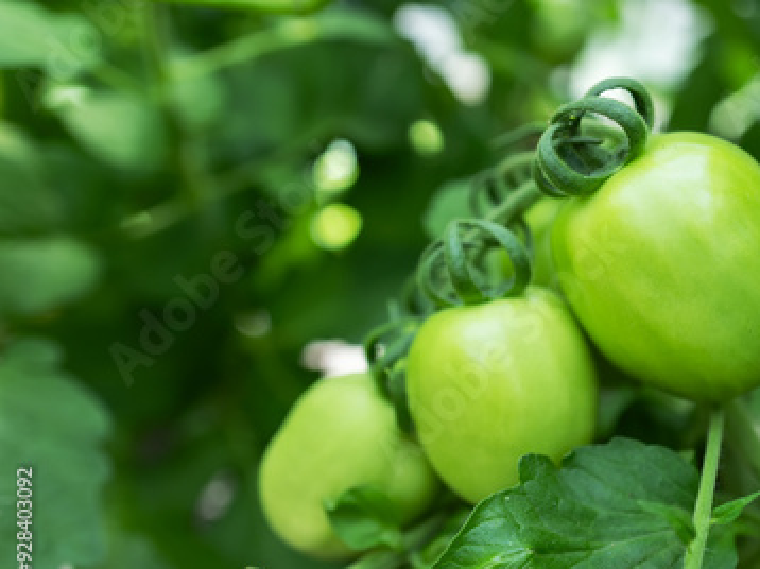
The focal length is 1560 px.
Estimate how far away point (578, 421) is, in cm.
35.3
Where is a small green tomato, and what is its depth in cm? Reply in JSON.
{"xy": [338, 461], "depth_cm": 37.1}
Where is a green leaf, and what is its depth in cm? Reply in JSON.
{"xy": [580, 542], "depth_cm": 33.0}
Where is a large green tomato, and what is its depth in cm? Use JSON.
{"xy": [684, 268], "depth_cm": 33.3}
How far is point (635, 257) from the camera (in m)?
0.334
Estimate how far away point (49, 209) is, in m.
0.524
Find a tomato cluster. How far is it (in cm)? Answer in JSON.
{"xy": [529, 351], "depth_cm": 34.3}
